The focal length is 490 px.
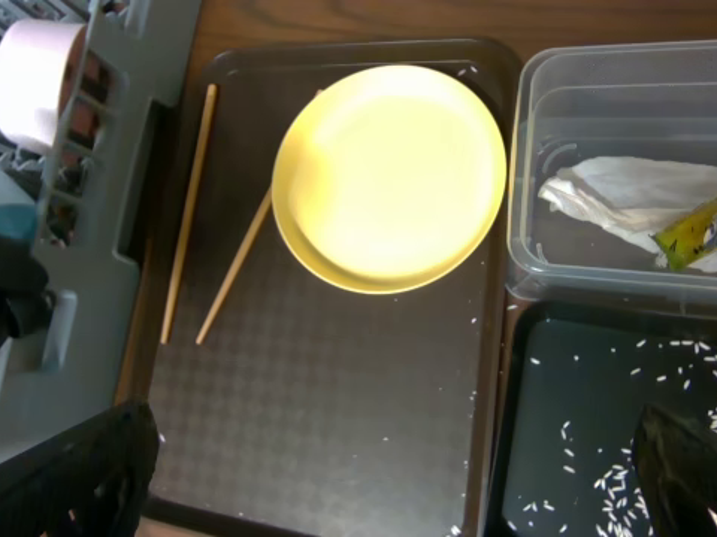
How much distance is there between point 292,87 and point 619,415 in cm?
37.1

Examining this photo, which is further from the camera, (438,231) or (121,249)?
(121,249)

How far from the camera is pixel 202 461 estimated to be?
396 mm

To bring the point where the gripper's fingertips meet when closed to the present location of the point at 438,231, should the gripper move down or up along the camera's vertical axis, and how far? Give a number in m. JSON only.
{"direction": "up", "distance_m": 0.063}

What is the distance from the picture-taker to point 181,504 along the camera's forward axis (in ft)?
1.30

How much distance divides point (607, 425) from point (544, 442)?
43 mm

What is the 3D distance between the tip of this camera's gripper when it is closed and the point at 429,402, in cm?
26.7

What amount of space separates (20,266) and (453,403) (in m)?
0.27

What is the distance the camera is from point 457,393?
34.5 cm

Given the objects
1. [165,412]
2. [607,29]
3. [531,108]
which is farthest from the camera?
[165,412]

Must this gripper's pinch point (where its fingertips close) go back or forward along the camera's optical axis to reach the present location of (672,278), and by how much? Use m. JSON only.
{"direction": "forward", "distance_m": 0.158}

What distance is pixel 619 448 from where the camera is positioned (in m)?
0.31

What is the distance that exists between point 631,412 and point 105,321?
0.41 m

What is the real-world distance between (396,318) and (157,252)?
0.743 ft

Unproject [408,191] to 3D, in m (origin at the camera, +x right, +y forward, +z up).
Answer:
(0.040, 0.385, 0.061)

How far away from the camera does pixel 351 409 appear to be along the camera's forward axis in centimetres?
36.7

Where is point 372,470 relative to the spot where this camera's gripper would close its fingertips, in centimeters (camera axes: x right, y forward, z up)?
(0.5, 25.8, -11.3)

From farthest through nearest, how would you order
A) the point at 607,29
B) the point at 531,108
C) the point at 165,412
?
1. the point at 165,412
2. the point at 607,29
3. the point at 531,108

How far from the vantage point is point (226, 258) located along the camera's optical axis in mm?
424

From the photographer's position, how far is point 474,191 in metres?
0.37

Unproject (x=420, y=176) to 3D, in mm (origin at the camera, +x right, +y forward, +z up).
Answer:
(50, 384, 73)

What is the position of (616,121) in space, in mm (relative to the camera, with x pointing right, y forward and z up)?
(177, 321, 101)

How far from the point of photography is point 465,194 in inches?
14.58

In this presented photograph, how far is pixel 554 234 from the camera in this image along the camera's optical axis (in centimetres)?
34.2

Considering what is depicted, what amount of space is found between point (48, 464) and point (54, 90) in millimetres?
375

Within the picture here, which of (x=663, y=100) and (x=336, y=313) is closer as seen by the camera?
(x=663, y=100)

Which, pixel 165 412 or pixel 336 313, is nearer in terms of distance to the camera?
pixel 336 313
